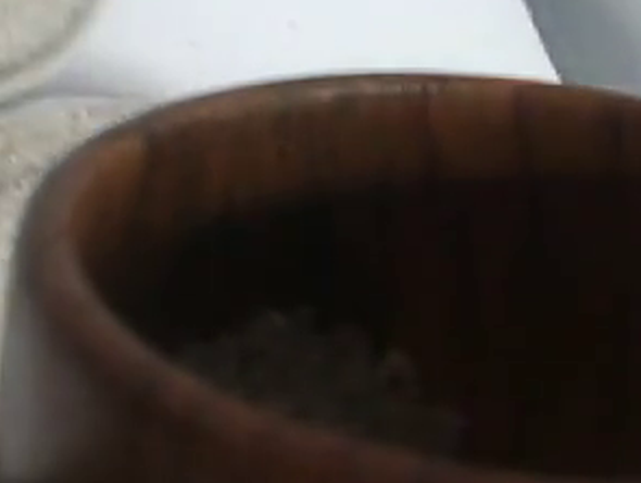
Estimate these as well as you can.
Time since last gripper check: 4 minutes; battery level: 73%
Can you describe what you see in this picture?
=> I see a close-up, blurry view of a brown wooden container with a dark interior and some greyish material inside, with a white surface behind it.
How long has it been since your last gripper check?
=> 4 minutes.
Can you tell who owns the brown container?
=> No, I can't tell from the photo.
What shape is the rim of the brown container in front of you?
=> The rim is rounded, curving like a circle or oval.
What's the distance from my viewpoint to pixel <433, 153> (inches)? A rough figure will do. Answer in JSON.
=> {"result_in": 4}
